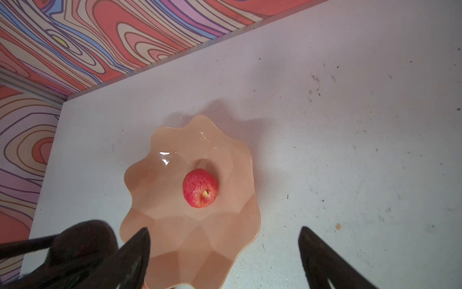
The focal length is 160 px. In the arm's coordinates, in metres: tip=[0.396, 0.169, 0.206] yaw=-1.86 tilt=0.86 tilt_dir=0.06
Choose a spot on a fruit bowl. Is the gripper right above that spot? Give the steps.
Fruit bowl: at (199, 239)
Spot straight below the gripper: (259, 216)
Offset right in the picture ≈ -0.112 m
Offset up in the picture ≈ -0.040 m
Picture right, in the arm's axes = (cos(yaw), sin(yaw)) = (cos(-1.86), sin(-1.86)) = (-0.285, -0.958)
Picture up, in the arm's axes = (-sin(yaw), cos(yaw)) = (0.958, -0.285)
Move = offset right × picture right + offset up × picture up = -0.112 × (-0.285, -0.958) + (-0.040) × (0.958, -0.285) = (-0.006, 0.119) m
Goal = tip + move = (0.396, 0.169) + (-0.006, 0.119) = (0.390, 0.288) m
Distance to move = √((-0.006)² + 0.119²) = 0.119 m
Lined up (within 0.02 m)? 0.119 ≥ 0.02, so no
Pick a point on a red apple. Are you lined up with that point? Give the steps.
Red apple: at (199, 183)
Spot straight below the gripper: (259, 216)
Offset right in the picture ≈ -0.098 m
Offset up in the picture ≈ 0.045 m
Picture right, in the arm's axes = (cos(yaw), sin(yaw)) = (cos(-1.86), sin(-1.86)) = (-0.285, -0.958)
Picture up, in the arm's axes = (-sin(yaw), cos(yaw)) = (0.958, -0.285)
Move = offset right × picture right + offset up × picture up = -0.098 × (-0.285, -0.958) + 0.045 × (0.958, -0.285) = (0.071, 0.081) m
Goal = tip + move = (0.396, 0.169) + (0.071, 0.081) = (0.467, 0.250) m
Distance to move = √(0.071² + 0.081²) = 0.108 m
Lined up (within 0.02 m)? 0.108 ≥ 0.02, so no
